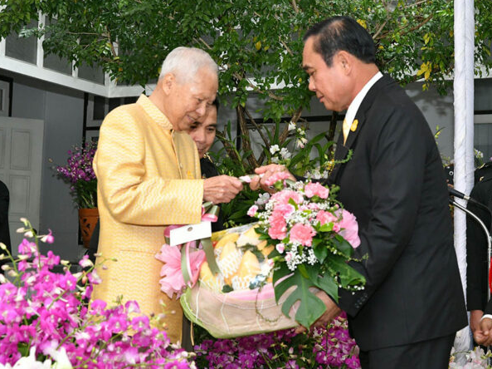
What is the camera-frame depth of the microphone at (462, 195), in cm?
246.5
